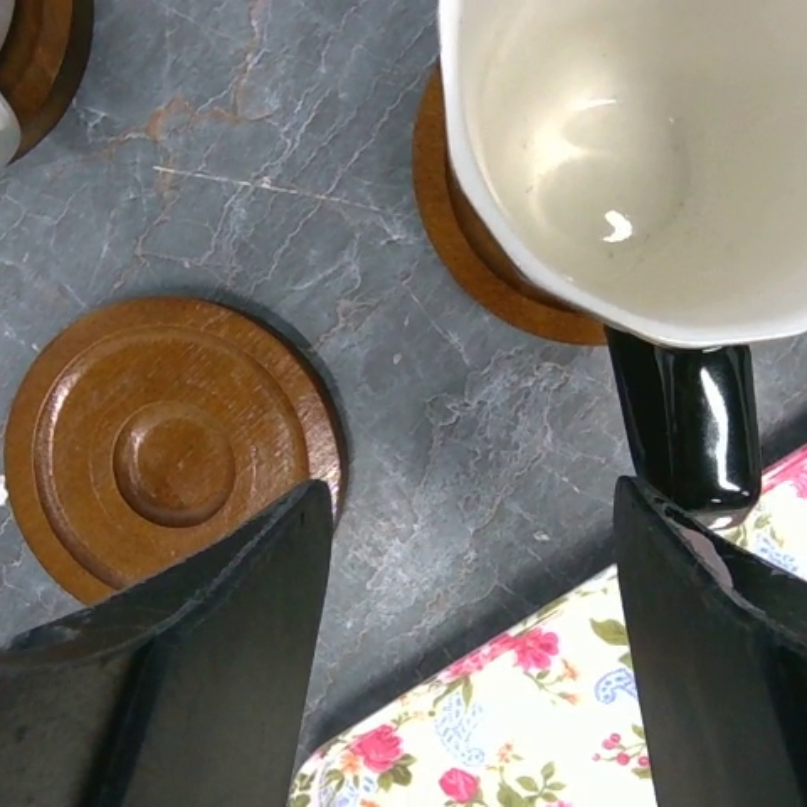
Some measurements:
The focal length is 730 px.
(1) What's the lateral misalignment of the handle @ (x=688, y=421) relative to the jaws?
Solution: Roughly 0.037 m to the right.
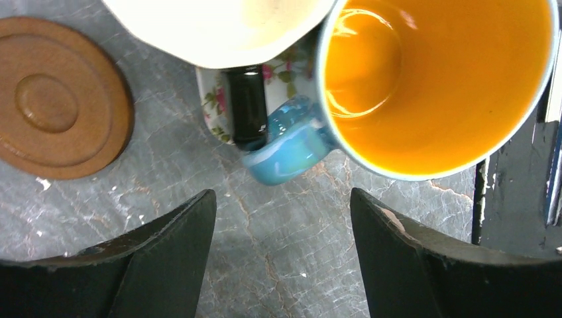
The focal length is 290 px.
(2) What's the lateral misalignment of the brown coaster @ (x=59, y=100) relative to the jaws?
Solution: Roughly 0.154 m to the left.
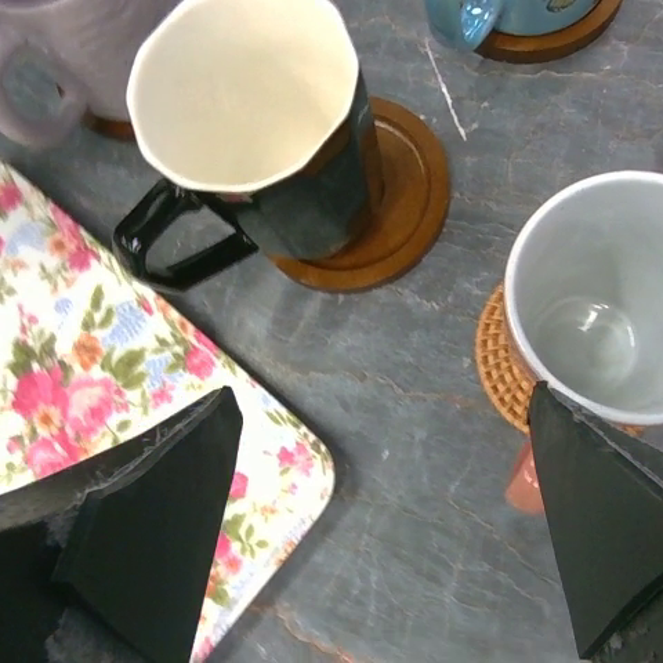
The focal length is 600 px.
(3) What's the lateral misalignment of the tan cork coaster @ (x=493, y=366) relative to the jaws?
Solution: Roughly 0.052 m to the right.
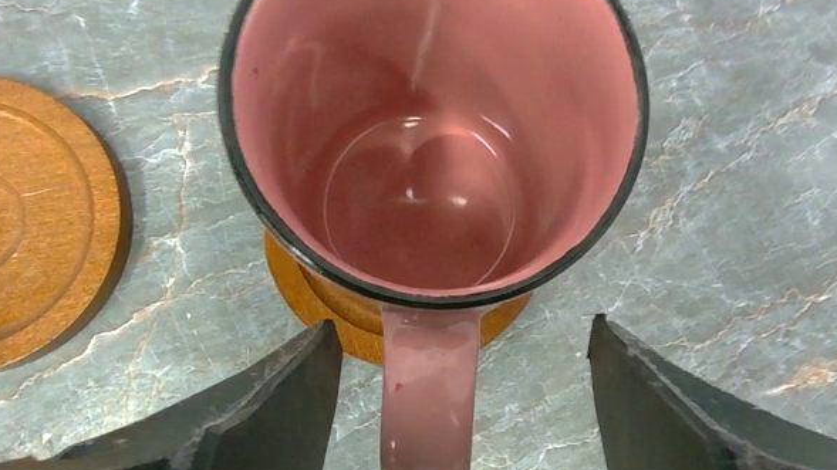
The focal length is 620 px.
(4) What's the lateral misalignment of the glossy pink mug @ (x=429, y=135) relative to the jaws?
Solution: Roughly 0.014 m to the left.
